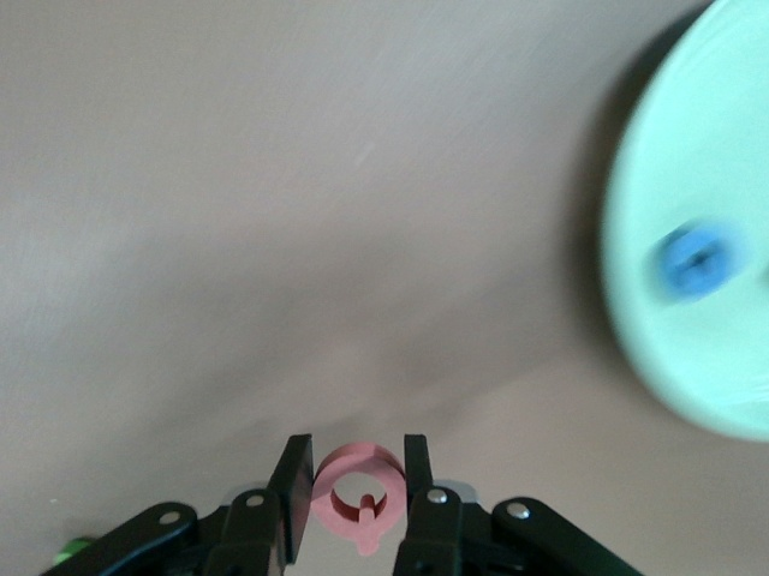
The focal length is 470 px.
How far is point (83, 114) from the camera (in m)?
0.168
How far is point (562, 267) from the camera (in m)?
0.197
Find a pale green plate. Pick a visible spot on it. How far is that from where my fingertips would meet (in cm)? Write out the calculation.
Where the fingertips would meet: pixel (356, 458), depth ≈ 16.4 cm
Pale green plate: pixel (690, 171), depth ≈ 18.9 cm
Forward = object depth - fingertip depth = 18.9 - 16.4 = 2.5 cm
Right of the fingertips ≈ 13.5 cm
Down from the fingertips ≈ -10.9 cm
Total distance = √(forward² + right² + down²) = √(2.5² + 13.5² + (-10.9)²) = 17.5 cm
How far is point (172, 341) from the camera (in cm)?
19.0
